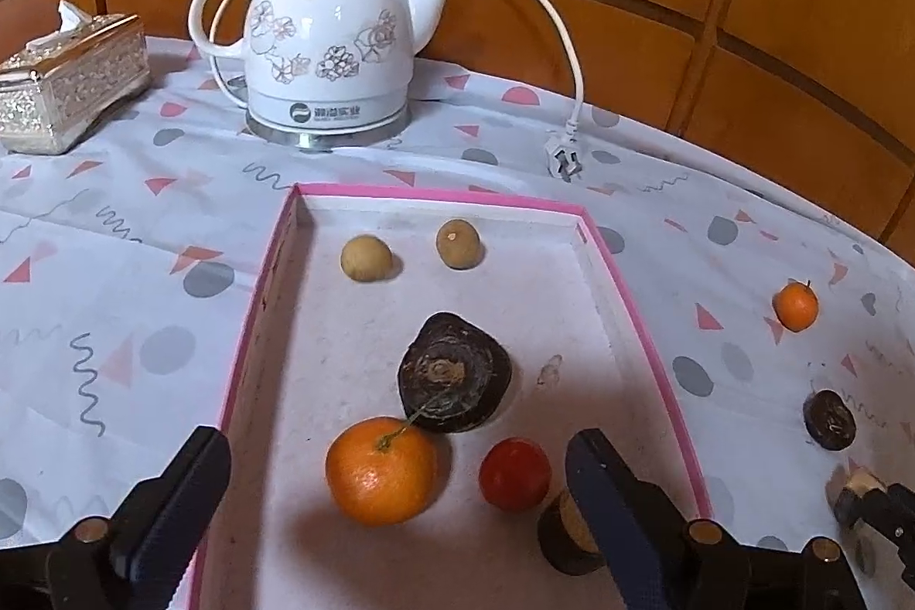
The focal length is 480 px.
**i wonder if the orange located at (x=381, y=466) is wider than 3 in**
no

